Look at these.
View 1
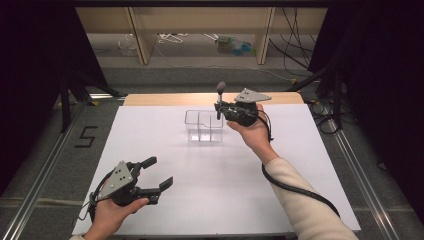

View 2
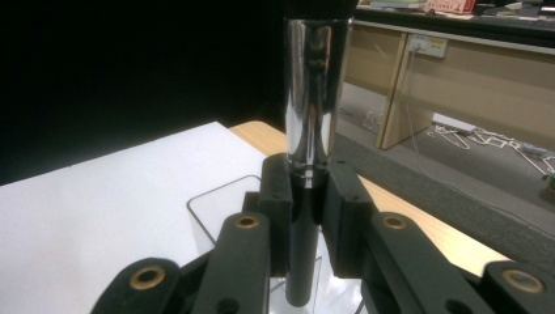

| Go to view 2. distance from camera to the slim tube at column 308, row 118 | 7 cm |
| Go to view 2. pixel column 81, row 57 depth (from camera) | 39 cm |
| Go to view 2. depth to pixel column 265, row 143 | 53 cm |
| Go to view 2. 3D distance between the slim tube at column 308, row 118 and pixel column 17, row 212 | 42 cm |
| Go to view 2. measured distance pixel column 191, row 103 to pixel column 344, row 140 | 154 cm |
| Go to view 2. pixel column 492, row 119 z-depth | 136 cm |
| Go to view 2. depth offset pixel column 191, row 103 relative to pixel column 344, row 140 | -140 cm |
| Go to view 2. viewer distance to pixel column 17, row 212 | 34 cm |
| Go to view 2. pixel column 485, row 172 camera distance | 167 cm |
